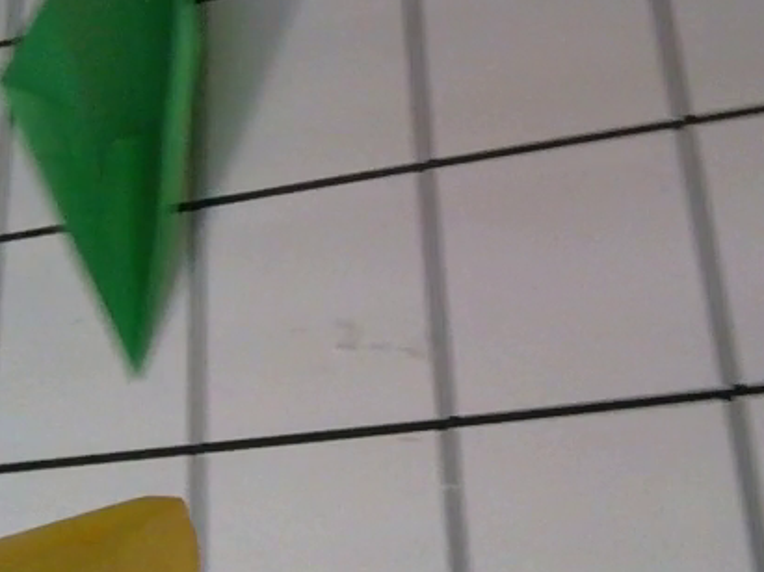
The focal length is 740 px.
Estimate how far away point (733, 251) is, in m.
0.26
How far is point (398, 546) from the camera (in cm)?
25.9
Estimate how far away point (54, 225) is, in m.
0.32
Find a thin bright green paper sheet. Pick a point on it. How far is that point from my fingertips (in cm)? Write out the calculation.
Where the fingertips would meet: pixel (487, 531), depth ≈ 9.3 cm
Thin bright green paper sheet: pixel (97, 80), depth ≈ 29.6 cm
Ahead = object depth - fingertip depth = 29.6 - 9.3 = 20.3 cm
Right of the fingertips ≈ -15.4 cm
Down from the fingertips ≈ -10.7 cm
Total distance = √(ahead² + right² + down²) = √(20.3² + (-15.4)² + (-10.7)²) = 27.6 cm
